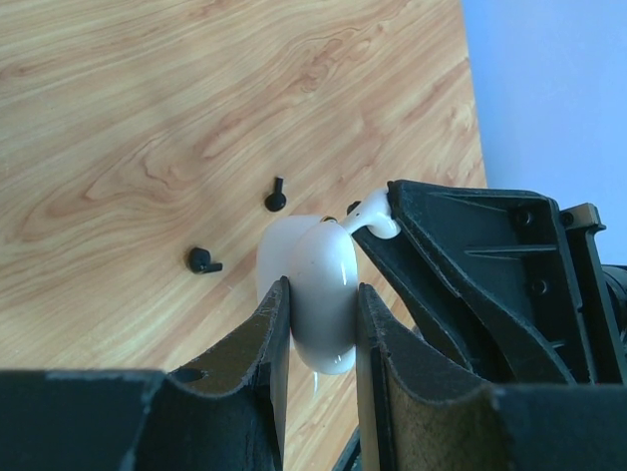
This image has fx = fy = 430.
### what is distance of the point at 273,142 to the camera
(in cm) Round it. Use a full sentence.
By my estimate, the point at 273,142 is 36 cm from the camera.

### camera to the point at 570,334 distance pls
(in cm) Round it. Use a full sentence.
Looking through the camera, the point at 570,334 is about 17 cm away.

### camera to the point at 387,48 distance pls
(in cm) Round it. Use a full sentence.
From the viewpoint of this photo, the point at 387,48 is 49 cm away.

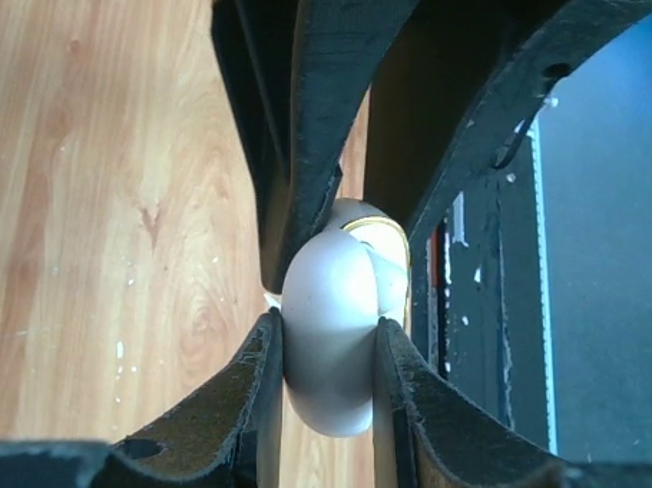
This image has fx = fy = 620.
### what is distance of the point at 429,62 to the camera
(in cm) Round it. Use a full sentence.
By my estimate, the point at 429,62 is 15 cm from the camera.

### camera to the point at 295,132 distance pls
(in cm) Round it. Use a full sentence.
Looking through the camera, the point at 295,132 is about 13 cm away.

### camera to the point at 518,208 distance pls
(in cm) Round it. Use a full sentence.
From the viewpoint of this photo, the point at 518,208 is 57 cm away.

